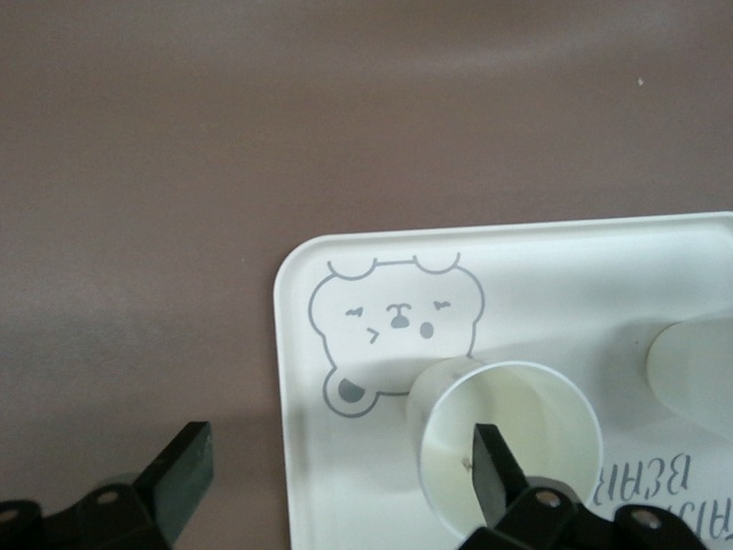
Operator: Range to the spot at <394, 186>?
Robot: 264 mm
Operator: What is the depth value of the spot at <97, 70>?
Robot: 251 mm
Operator: Could you estimate how far the spot at <261, 454> is from the camera?
Robot: 248 mm
Operator: depth of the spot at <54, 111>
Robot: 248 mm
